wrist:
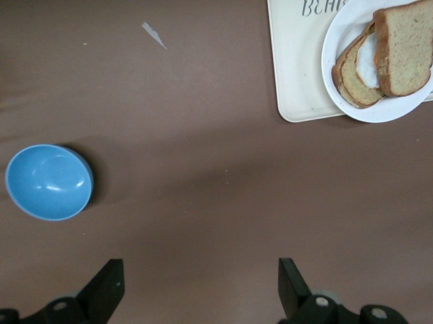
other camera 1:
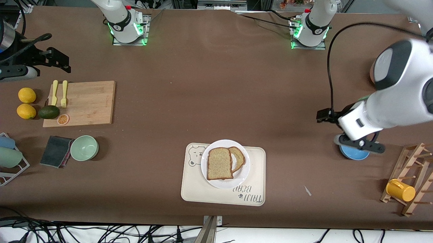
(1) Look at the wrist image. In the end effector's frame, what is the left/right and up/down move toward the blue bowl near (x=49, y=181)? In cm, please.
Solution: 30.0 left, 0.5 up
